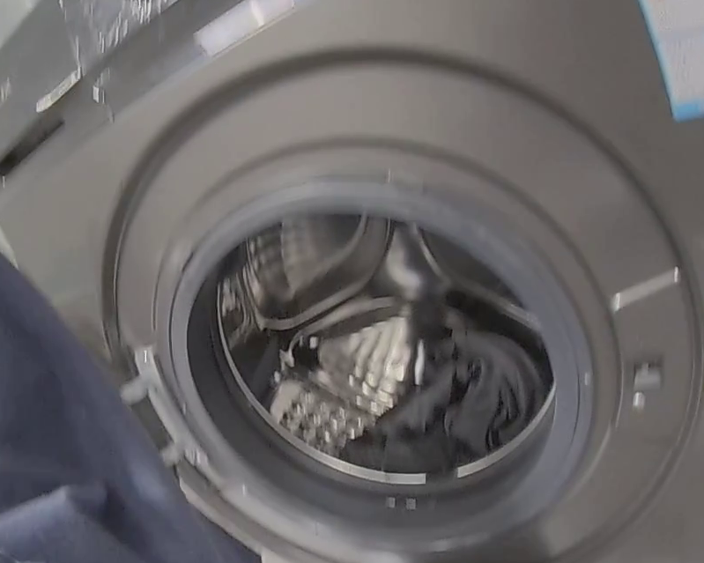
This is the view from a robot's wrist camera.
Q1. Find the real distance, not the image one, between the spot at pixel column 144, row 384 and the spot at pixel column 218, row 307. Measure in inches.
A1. 4.0in.

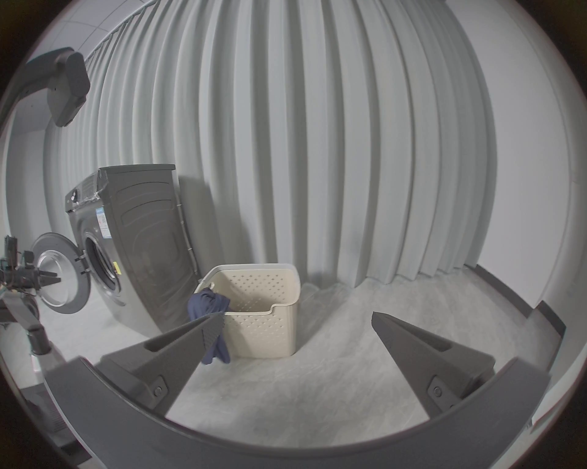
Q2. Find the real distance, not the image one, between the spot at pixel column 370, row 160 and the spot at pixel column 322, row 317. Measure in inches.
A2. 33.9in.

